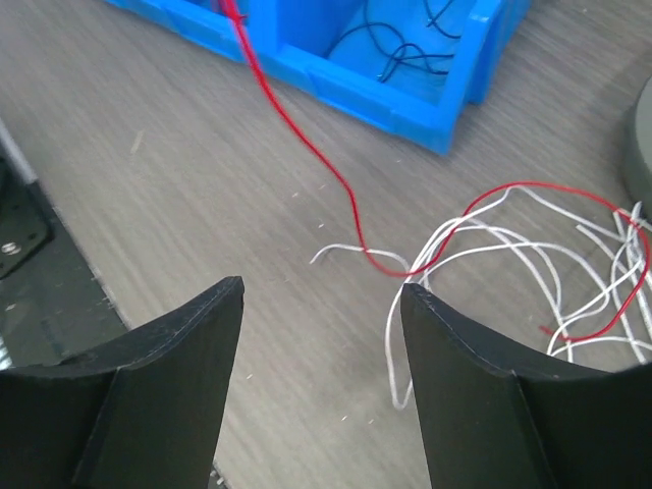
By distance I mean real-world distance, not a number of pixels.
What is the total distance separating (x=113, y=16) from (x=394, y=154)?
34.3 centimetres

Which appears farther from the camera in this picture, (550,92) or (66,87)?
(66,87)

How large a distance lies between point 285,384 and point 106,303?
171mm

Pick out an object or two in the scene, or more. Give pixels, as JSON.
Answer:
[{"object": "red cable", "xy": [307, 138]}]

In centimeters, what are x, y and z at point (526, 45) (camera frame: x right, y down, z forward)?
(15.5, -15.5, 30.7)

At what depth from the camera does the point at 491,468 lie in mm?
73

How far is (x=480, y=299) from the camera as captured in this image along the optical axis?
0.271 metres

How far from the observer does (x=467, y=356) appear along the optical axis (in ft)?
0.263

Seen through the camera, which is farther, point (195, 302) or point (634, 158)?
point (634, 158)

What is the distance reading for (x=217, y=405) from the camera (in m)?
0.118

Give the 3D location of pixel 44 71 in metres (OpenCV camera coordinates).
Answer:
(-0.301, -0.183, 0.420)

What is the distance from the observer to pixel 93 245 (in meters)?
0.352

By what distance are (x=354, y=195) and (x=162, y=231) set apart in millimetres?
166

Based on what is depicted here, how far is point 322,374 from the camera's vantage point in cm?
28.2

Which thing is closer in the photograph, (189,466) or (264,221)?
(189,466)

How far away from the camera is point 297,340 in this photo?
29.1cm

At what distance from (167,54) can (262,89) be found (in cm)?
11.5

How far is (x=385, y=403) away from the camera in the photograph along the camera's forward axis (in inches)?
10.55
